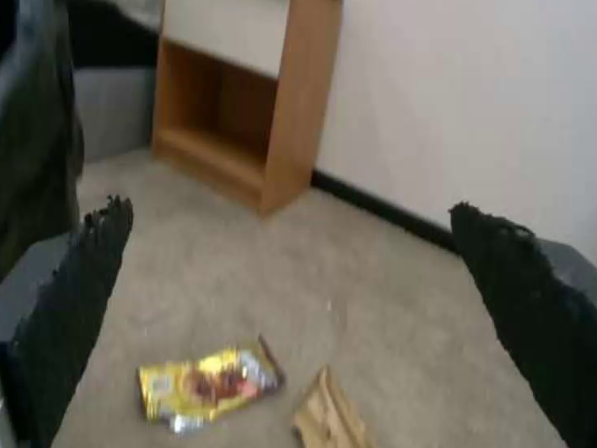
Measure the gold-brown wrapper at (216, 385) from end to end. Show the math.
True span ~ 20.0 cm
Opposite edges: (143, 404), (279, 369)
Apparent span = sqrt((279 - 143)**2 + (404 - 369)**2) = 140 px
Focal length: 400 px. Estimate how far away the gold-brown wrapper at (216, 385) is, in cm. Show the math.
Distance from the camera = focal length * true span / apparent span = 400 * 20.0 / 140 = 57.1 cm
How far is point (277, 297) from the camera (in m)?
0.764
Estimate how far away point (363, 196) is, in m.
1.191
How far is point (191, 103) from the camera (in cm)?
123.8
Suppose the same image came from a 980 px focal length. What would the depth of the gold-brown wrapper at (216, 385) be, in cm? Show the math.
Distance from the camera = focal length * true span / apparent span = 980 * 20.0 / 140 = 140.0 cm
